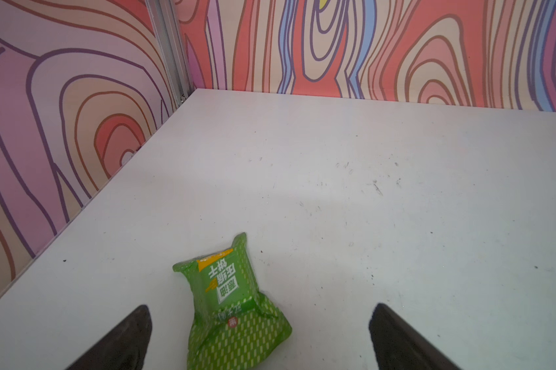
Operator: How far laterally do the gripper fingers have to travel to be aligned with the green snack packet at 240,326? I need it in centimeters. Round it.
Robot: Should be 1 centimeter to the left.
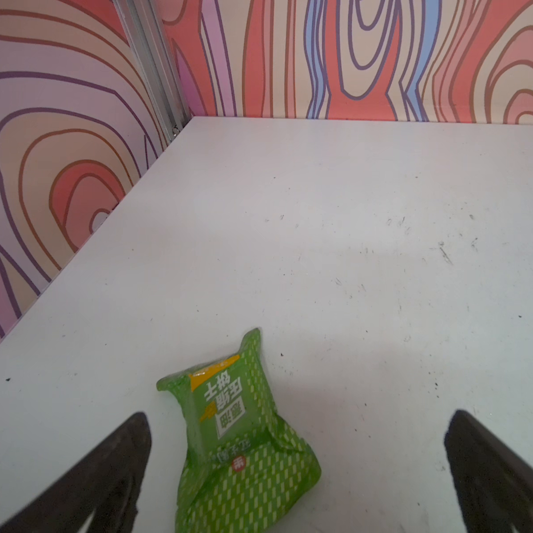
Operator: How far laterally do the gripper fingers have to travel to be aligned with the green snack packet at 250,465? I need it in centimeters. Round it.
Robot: Should be 2 centimeters to the left.
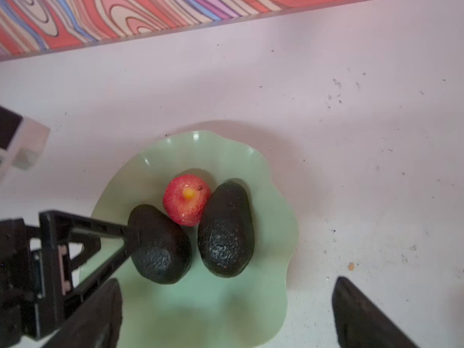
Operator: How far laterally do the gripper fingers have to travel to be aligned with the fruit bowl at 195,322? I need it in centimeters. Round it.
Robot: Should be 3 centimeters to the left.
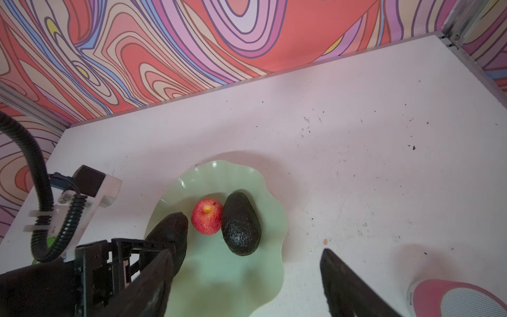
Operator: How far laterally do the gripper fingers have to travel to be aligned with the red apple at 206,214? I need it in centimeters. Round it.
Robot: Should be 6 centimeters to the left.
